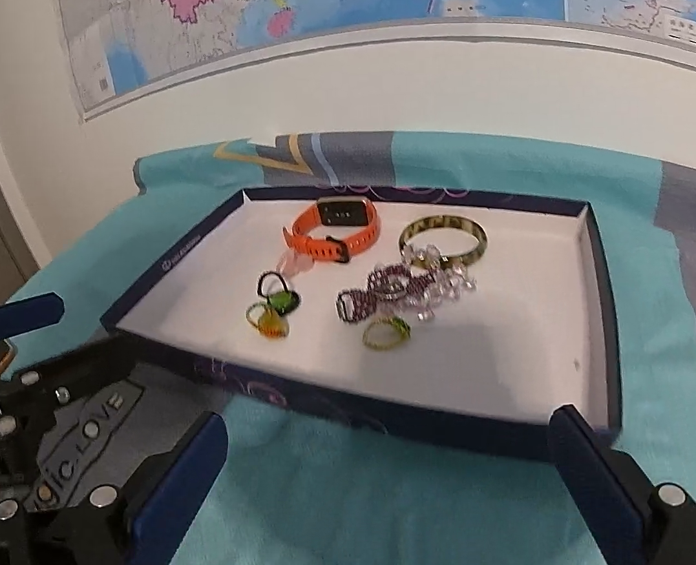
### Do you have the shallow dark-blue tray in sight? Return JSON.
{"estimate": true}

